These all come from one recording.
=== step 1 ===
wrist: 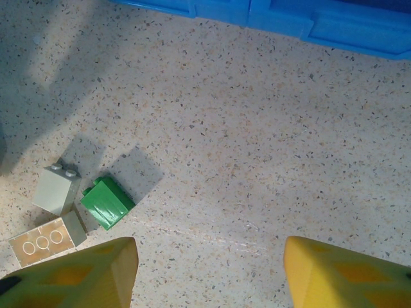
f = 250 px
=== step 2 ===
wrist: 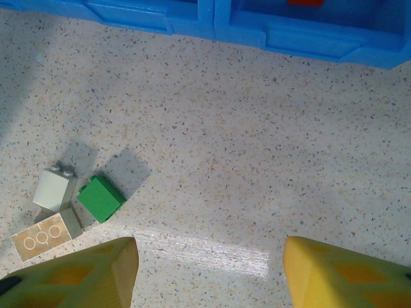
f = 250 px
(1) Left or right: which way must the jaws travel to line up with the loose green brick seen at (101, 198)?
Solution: left
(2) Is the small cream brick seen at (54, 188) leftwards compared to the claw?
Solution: Yes
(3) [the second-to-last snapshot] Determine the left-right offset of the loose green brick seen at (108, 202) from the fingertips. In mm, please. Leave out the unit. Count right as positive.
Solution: -92
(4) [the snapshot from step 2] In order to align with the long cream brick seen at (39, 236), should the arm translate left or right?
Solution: left
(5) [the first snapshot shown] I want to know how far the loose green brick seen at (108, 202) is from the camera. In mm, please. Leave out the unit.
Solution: 229
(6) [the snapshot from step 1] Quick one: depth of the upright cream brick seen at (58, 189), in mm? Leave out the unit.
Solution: 234
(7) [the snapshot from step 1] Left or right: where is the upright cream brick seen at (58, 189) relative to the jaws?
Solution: left
